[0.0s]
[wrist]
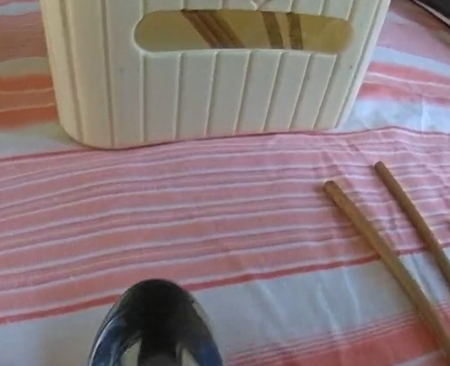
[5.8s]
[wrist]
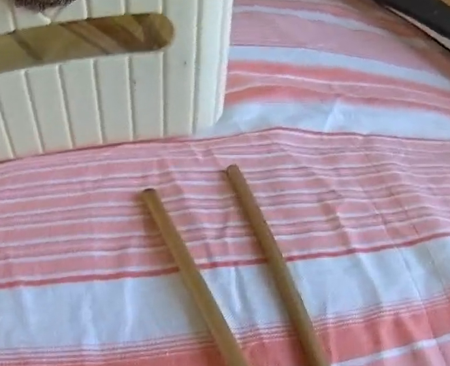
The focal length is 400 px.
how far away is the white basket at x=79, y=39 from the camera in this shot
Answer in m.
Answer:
I'd estimate 0.153 metres.
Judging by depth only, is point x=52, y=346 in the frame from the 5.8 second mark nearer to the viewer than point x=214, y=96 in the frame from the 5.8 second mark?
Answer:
Yes.
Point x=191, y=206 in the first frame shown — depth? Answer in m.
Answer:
0.161 metres.
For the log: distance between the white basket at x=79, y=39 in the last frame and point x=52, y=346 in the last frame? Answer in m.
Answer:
Around 0.120 metres, point to point.
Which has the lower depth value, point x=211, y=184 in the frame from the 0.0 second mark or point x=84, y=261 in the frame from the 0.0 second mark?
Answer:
Point x=84, y=261 in the frame from the 0.0 second mark, it seems.
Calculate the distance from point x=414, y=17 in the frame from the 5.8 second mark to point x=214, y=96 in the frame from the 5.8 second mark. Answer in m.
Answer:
Somewhere around 0.396 metres.
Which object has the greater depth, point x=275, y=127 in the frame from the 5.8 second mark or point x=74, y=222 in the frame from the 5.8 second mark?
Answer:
The more distant is point x=275, y=127 in the frame from the 5.8 second mark.
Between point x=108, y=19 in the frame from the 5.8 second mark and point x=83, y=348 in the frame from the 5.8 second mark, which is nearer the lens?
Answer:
Going with point x=83, y=348 in the frame from the 5.8 second mark.
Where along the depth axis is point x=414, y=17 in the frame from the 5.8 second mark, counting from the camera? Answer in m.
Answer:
Around 0.448 metres.
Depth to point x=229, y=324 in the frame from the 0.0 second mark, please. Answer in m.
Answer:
0.127 metres, roughly.
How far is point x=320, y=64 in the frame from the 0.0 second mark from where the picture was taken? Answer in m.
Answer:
Approximately 0.182 metres.
